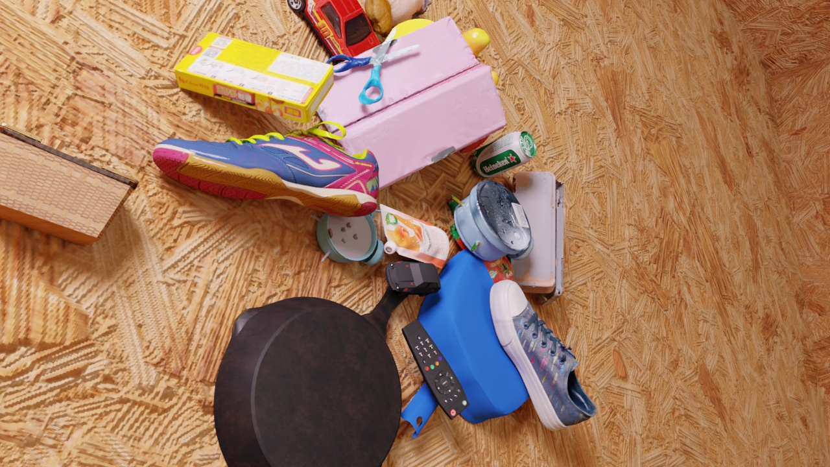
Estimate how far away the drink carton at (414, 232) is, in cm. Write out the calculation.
Opposite edges: (381, 224), (449, 252)
Actual span parallel to the image plane ≈ 9.6 cm
Apparent span = √((449 - 381)² + (252 - 224)²) = 74 px
Focal length ≈ 600 px
Distance from the camera = focal length × actual span / apparent span = 600 × 9.6 / 74 = 77.8 cm
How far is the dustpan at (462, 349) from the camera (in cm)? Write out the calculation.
Opposite edges: (466, 249), (466, 420)
Actual span parallel to the image plane ≈ 22.8 cm
Apparent span = 420 - 249 = 171 px
Distance from the camera = focal length × actual span / apparent span = 600 × 22.8 / 171 = 80.0 cm
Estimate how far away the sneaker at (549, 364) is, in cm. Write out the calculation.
Opposite edges: (500, 281), (575, 424)
Actual span parallel to the image plane ≈ 22.9 cm
Apparent span = √((575 - 500)² + (424 - 281)²) = 161 px
Distance from the camera = focal length × actual span / apparent span = 600 × 22.9 / 161 = 85.3 cm
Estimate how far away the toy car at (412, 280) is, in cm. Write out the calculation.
Opposite edges: (386, 277), (439, 279)
Actual span parallel to the image plane ≈ 6.7 cm
Apparent span = √((439 - 386)² + (279 - 277)²) = 53 px
Distance from the camera = focal length × actual span / apparent span = 600 × 6.7 / 53 = 75.8 cm
